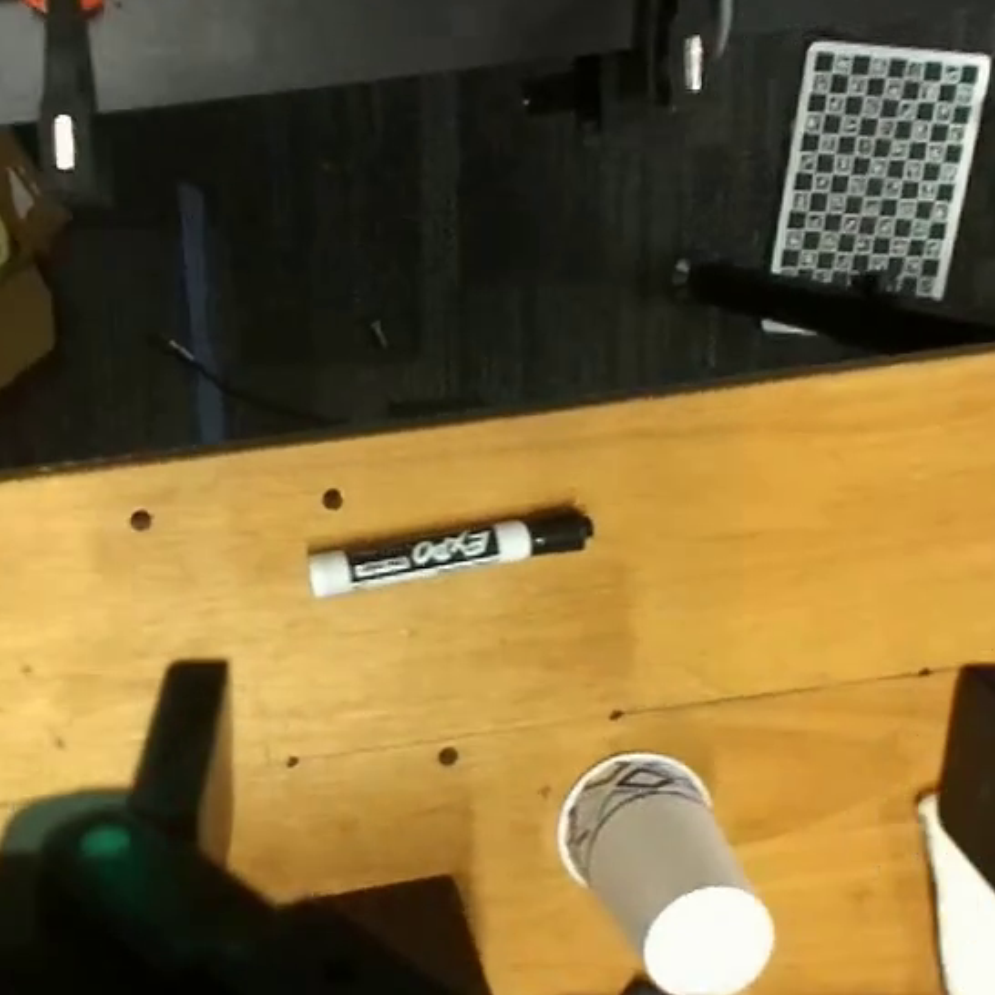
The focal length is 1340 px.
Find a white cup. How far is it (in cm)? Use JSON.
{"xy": [638, 839], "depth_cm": 56.2}
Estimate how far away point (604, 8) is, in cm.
53.3
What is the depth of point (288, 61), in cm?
52.8
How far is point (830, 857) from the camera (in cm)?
63.3
